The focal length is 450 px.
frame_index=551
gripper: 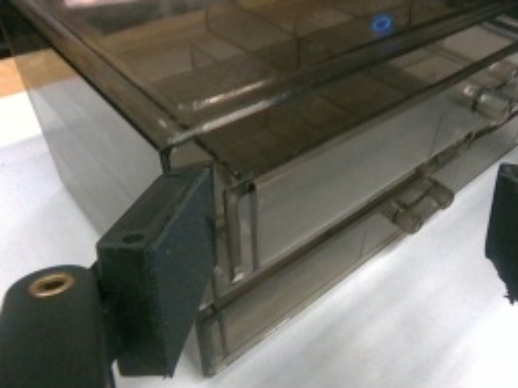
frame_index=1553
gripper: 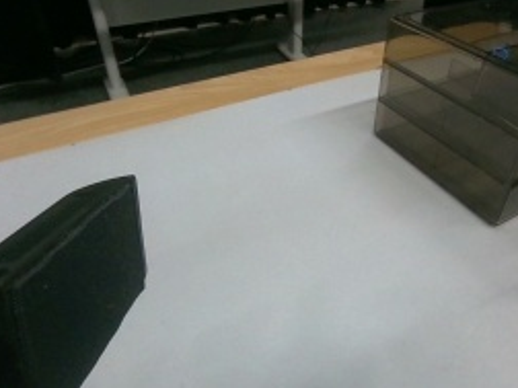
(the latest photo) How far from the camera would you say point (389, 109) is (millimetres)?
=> 342
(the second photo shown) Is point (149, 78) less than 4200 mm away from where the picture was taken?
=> yep
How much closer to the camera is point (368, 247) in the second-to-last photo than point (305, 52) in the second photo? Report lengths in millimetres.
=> 1795
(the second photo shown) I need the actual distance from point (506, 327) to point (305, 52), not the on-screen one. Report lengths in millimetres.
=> 1900
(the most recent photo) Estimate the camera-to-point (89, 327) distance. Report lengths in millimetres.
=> 75
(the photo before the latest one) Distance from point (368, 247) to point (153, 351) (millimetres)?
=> 138
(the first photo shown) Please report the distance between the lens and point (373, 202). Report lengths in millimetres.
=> 173
